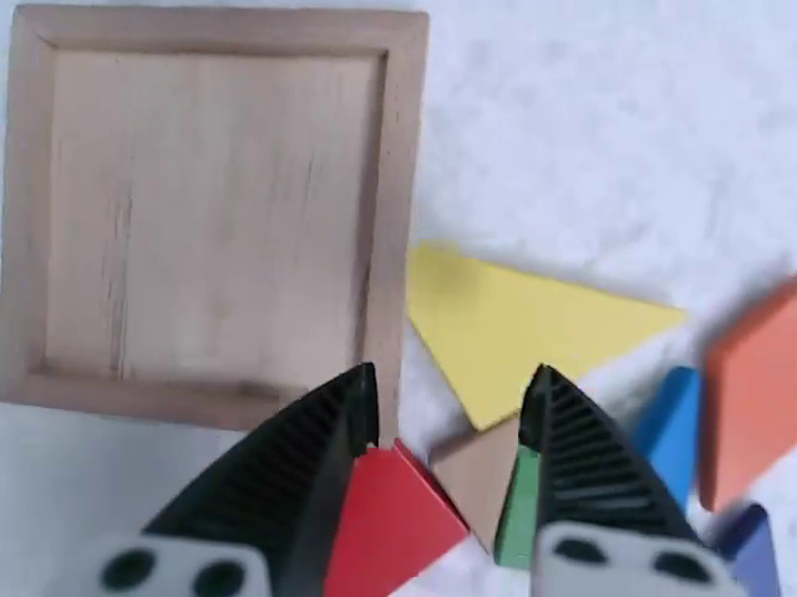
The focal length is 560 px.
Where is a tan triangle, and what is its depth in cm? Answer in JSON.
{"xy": [480, 473], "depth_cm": 17.2}
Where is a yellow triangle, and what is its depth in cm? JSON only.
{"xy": [523, 328], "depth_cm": 16.8}
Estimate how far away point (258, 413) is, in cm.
17.3
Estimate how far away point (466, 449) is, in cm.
17.4
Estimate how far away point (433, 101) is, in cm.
16.7
